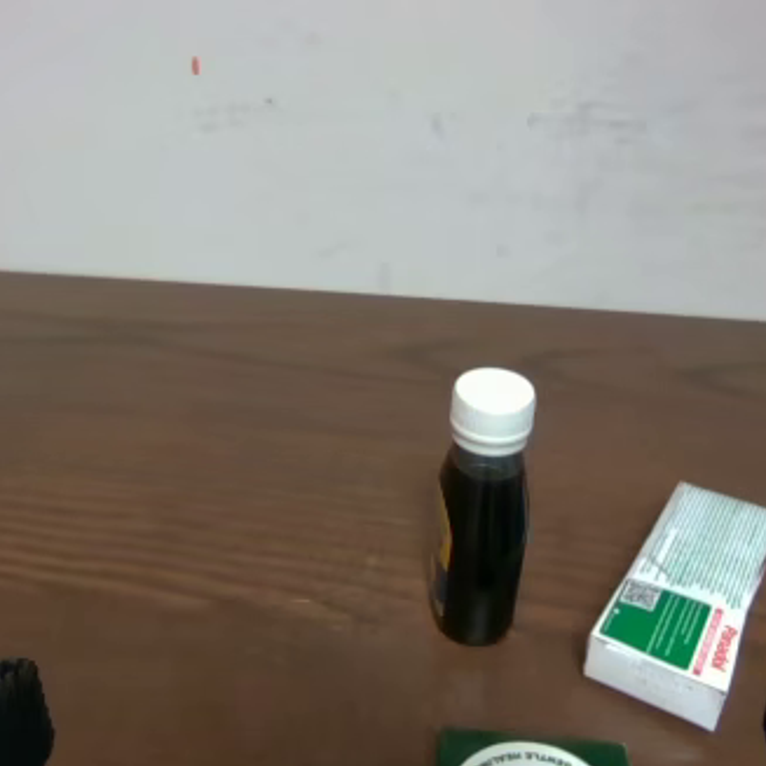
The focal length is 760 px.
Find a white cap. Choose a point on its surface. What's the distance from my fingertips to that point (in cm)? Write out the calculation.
Where the fingertips would meet: pixel (382, 692), depth: about 9.5 cm
White cap: pixel (490, 394), depth: about 26.6 cm
Ahead = object depth - fingertip depth = 26.6 - 9.5 = 17.1 cm
Right of the fingertips: about 3.6 cm
Down from the fingertips: about -4.4 cm
Distance = sqrt(ahead^2 + right^2 + down^2) = sqrt(17.1^2 + 3.6^2 + (-4.4)^2) = 18.0 cm
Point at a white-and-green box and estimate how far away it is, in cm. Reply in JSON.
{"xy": [668, 633], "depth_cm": 28.7}
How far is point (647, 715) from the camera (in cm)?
28.8
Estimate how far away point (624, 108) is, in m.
0.525
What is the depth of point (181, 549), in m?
0.359
